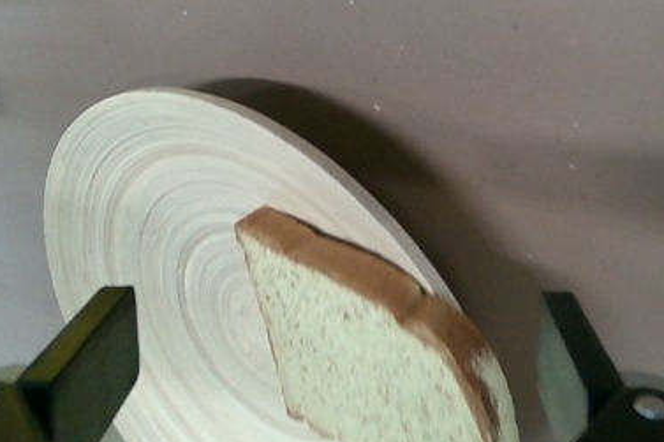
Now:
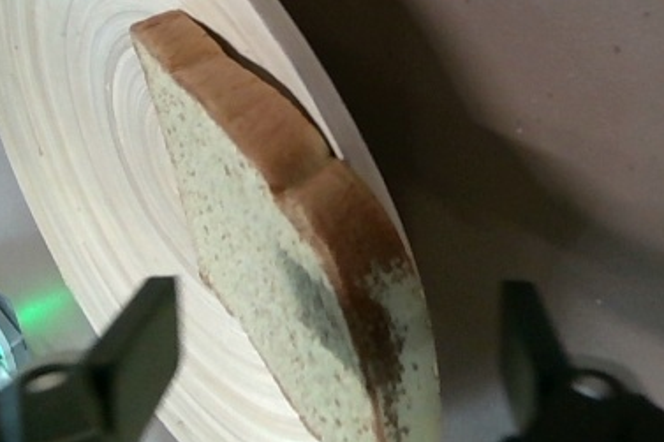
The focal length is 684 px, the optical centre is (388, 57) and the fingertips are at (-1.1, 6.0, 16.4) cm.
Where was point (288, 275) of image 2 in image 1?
[408, 378]
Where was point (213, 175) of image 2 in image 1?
[326, 322]
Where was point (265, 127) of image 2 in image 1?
[377, 280]
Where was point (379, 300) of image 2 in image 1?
[481, 375]
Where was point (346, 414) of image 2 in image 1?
out of view
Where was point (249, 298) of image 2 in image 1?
[355, 412]
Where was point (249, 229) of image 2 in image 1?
[365, 355]
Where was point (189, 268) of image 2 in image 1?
[259, 413]
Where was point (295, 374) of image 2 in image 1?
out of view
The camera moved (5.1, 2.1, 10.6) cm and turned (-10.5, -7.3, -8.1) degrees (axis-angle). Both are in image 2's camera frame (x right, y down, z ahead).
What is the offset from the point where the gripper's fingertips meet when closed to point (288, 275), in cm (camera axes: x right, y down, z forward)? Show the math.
Match in image 1: (408, 378)
Lens distortion: small
Corrected for the turn = (408, 378) rotated by (10.5, 7.3, 8.1) degrees = (457, 243)
Disparity in x = 457 - 288 = 169 px
Pixels from centre = 457 - 388 = 69 px
Depth = (focal length × move right - pixels from centre × move ahead) / disparity = (684 × 5.1 - 69 × 10.6) / 169 = (3488.4 - 731.4) / 169 = 2757 / 169 = 16.3 cm
Right of the camera = (x - centre x) × depth / focal length = (288 - 388) × 16.3 / 684 = -2.4 cm
Down from the camera = (y - centre y) × depth / focal length = (275 - 57) × 16.3 / 684 = 5.2 cm
From the fingertips = (right, down, depth) - fingertips = (-2.4, 5.2, 16.3) - (-1.1, 6.0, 16.4) = (-1.3, -0.8, -0.1) cm
If I closed now, would that point be between the fingertips? yes
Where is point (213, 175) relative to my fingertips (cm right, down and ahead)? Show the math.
Match in image 1: (326, 322)
Lens distortion: small
Corrected for the turn = (326, 322) rotated by (10.5, 7.3, 8.1) degrees = (388, 180)
Disparity in x = 388 - 213 = 175 px
Pixels from centre = 388 - 388 = 0 px
Depth = (focal length × move right - pixels from centre × move ahead) / disparity = (684 × 5.1 - 0 × 10.6) / 175 = (3488.4 - 0) / 175 = 3488.4 / 175 = 19.9 cm
Right of the camera = (x - centre x) × depth / focal length = (213 - 388) × 19.9 / 684 = -5.1 cm
Down from the camera = (y - centre y) × depth / focal length = (175 - 57) × 19.9 / 684 = 3.4 cm
From the fingertips = (right, down, depth) - fingertips = (-5.1, 3.4, 19.9) - (-1.1, 6.0, 16.4) = (-4.0, -2.6, 3.5) cm
If I closed now, would that point be between the fingertips? no
